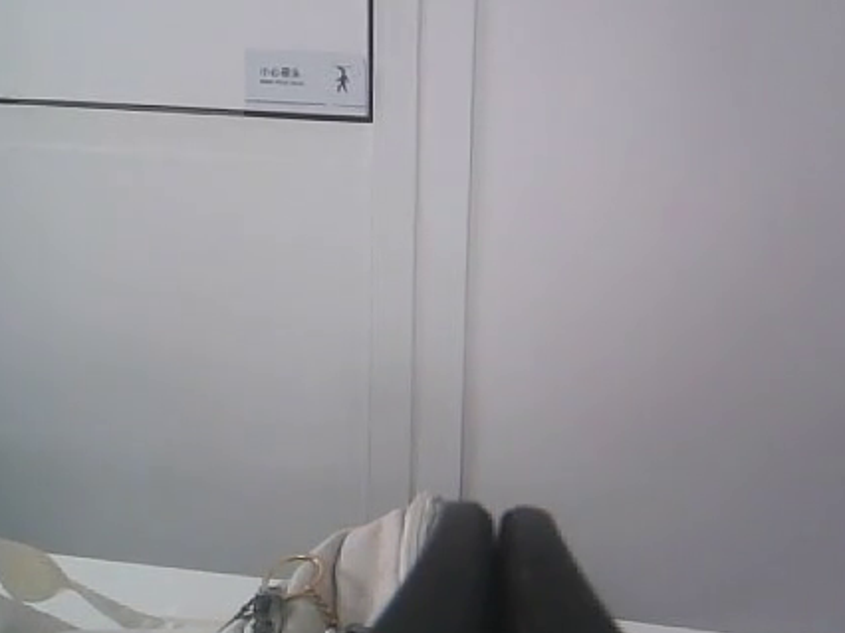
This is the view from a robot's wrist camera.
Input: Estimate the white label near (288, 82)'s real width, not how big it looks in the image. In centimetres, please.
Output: Approximately 6.8 centimetres.
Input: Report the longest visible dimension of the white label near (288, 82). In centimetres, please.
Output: Approximately 14.7 centimetres.
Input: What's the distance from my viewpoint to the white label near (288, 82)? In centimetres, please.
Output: Approximately 115.4 centimetres.
